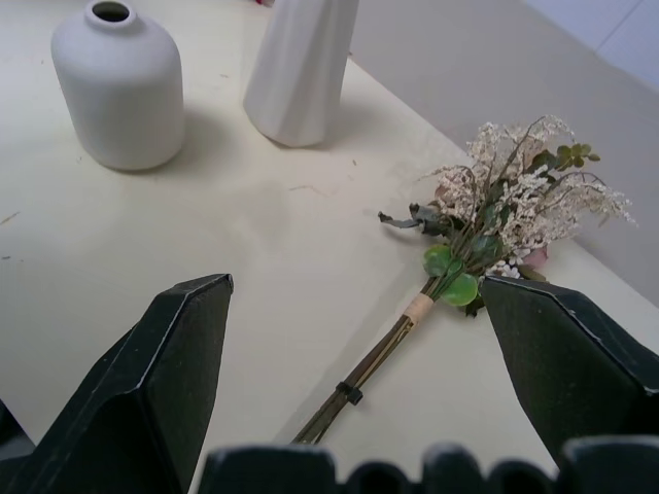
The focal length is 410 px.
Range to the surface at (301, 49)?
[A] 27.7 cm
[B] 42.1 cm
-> [A]
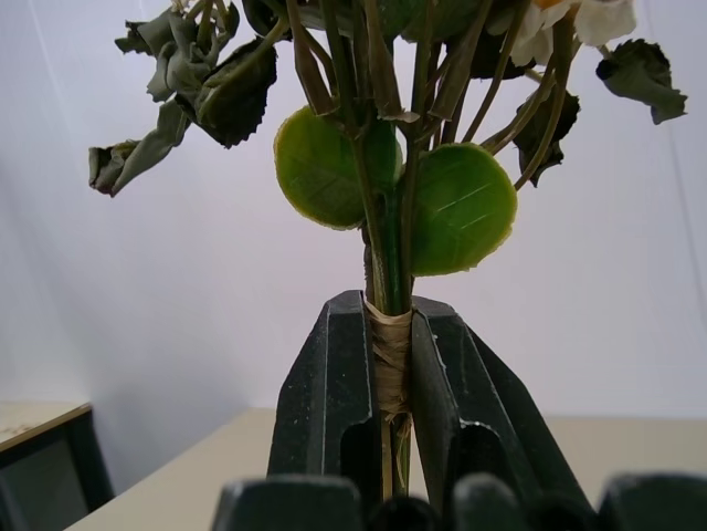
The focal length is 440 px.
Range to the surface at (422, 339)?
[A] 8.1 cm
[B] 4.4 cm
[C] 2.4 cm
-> [A]
